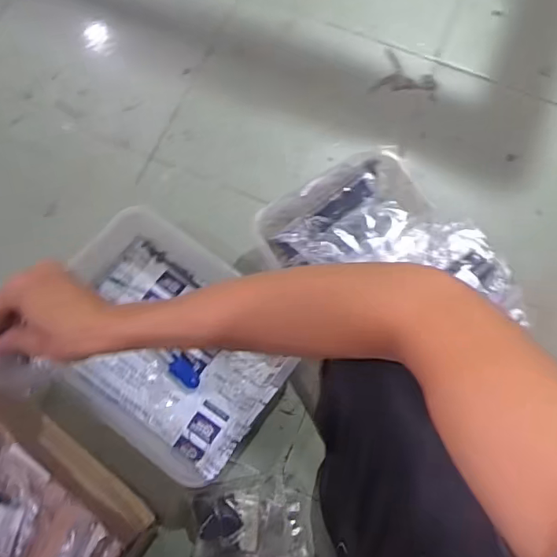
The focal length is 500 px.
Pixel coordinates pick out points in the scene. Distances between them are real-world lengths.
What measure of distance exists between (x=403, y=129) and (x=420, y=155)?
2.41 inches

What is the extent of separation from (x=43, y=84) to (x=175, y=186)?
30.9 cm

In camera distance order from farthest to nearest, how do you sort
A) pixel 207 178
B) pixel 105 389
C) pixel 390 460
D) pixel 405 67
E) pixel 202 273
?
pixel 405 67 > pixel 207 178 > pixel 202 273 > pixel 105 389 > pixel 390 460

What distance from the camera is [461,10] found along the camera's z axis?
1000 millimetres

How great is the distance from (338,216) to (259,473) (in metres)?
0.39

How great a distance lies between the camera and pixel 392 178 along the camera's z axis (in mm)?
781

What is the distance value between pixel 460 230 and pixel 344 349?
1.606 feet

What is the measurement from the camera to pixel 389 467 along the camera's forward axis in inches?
14.48

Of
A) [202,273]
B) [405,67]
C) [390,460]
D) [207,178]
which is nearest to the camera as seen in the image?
[390,460]

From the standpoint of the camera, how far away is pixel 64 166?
804 mm

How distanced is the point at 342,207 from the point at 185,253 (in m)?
0.25

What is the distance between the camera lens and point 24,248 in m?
0.73

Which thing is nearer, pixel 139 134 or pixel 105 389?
pixel 105 389

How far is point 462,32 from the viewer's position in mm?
980

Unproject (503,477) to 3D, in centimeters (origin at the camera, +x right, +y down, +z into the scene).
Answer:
(10.1, 9.0, 22.6)

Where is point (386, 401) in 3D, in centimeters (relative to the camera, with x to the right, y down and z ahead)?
(7.9, 9.0, 36.5)

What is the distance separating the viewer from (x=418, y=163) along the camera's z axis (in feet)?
2.79

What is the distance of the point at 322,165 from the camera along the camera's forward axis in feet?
2.83

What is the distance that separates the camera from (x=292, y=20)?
96.7cm

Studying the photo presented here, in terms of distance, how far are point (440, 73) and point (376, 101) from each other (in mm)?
143

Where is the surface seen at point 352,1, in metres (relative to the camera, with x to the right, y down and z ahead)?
(0.148, -0.556, 1.006)

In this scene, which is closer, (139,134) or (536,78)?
(139,134)

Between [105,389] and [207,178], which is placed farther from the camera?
[207,178]
